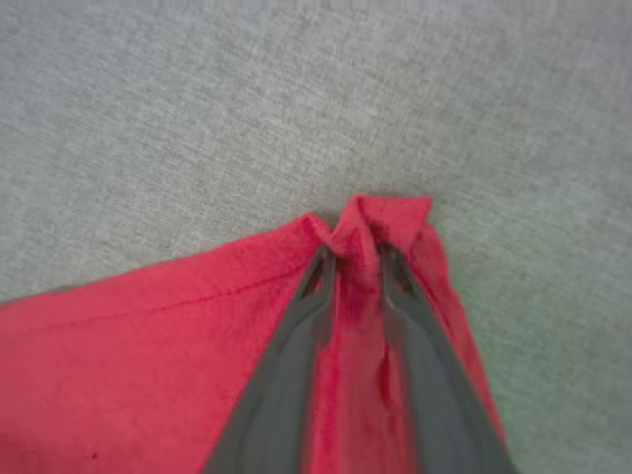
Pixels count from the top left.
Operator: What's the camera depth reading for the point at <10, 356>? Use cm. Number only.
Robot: 11.2
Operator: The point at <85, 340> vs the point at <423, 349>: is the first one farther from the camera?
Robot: yep
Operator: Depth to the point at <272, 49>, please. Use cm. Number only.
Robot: 8.8
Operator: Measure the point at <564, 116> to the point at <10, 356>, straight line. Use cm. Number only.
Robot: 18.8
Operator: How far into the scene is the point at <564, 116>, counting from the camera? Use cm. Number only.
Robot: 8.1
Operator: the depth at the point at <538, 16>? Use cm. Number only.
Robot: 7.9
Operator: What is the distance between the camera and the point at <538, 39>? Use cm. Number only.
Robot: 7.9
